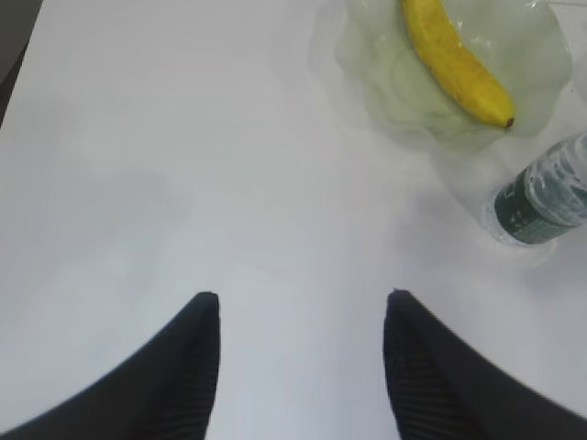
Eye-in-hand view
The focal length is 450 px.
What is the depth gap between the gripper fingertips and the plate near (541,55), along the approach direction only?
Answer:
Roughly 358 mm.
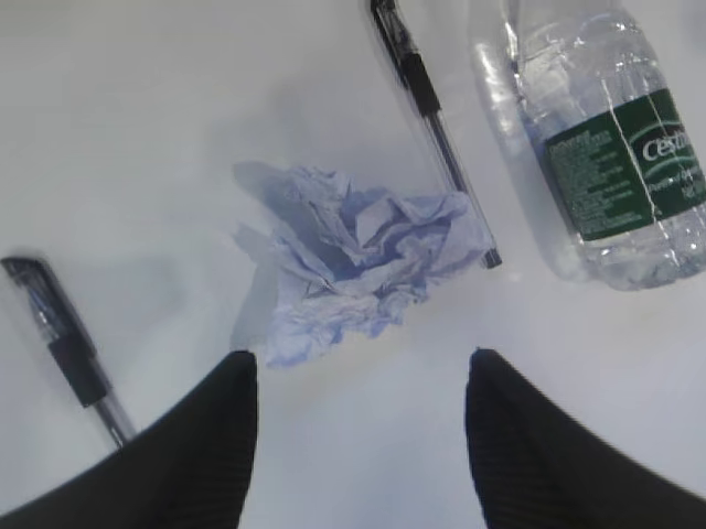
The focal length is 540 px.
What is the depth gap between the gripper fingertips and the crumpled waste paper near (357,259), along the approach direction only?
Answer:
Roughly 114 mm.
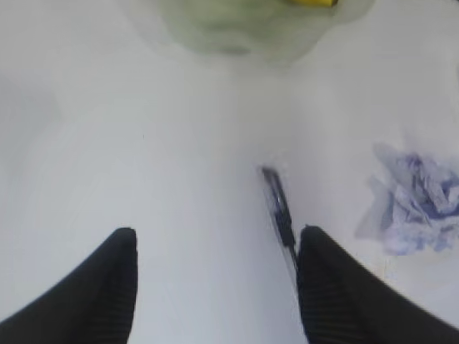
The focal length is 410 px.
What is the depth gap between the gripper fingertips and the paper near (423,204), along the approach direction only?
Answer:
Roughly 188 mm.
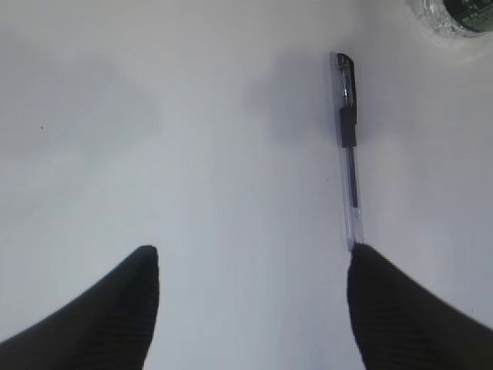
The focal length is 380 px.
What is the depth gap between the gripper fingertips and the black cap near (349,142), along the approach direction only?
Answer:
Roughly 171 mm.
